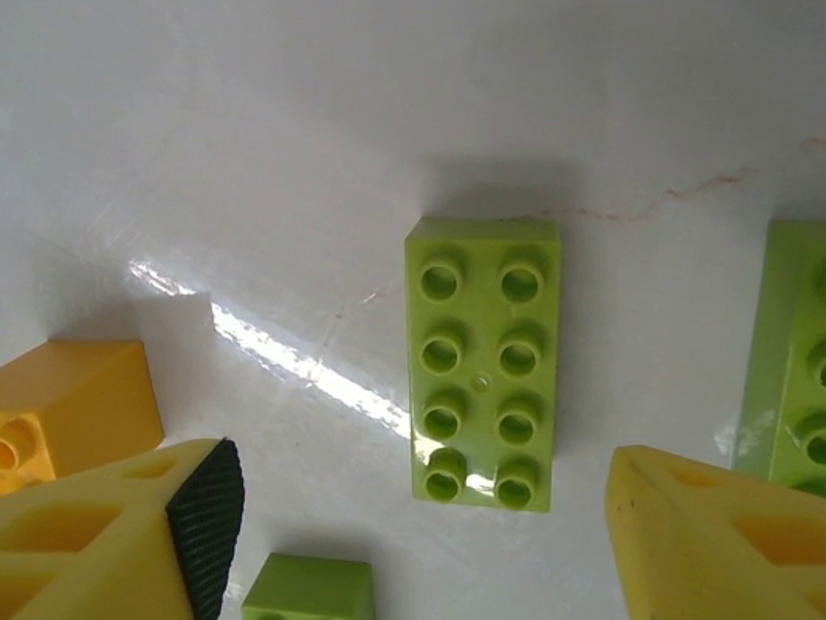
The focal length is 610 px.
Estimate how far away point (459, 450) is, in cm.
14.1
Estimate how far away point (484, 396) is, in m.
0.136
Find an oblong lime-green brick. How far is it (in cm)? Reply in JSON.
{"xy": [482, 360], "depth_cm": 13.4}
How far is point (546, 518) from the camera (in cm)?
16.1
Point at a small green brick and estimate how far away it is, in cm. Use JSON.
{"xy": [309, 595], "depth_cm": 16.6}
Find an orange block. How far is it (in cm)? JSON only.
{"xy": [45, 420], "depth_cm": 13.5}
